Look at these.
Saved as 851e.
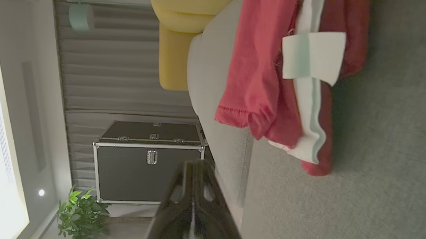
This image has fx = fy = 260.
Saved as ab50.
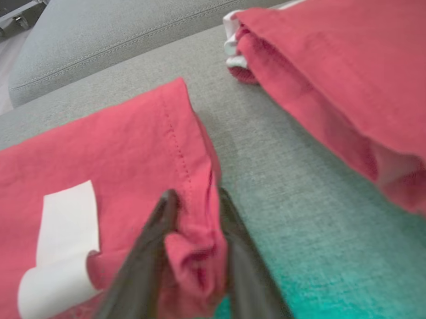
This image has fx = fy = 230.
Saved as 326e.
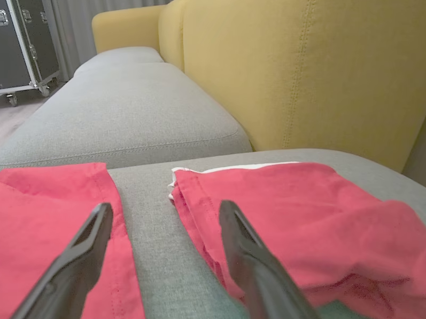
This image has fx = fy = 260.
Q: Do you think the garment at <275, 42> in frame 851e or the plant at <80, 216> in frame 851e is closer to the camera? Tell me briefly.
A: That's the garment.
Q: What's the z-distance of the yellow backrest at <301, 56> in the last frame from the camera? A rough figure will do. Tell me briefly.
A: 0.5 meters from the camera.
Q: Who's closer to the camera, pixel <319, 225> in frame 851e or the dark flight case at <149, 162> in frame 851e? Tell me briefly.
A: It looks like pixel <319, 225> in frame 851e is nearer.
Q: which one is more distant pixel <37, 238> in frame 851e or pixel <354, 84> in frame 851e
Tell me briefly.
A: It would be pixel <37, 238> in frame 851e.
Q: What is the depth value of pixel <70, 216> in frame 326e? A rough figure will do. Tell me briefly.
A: The depth is 0.2 meters.
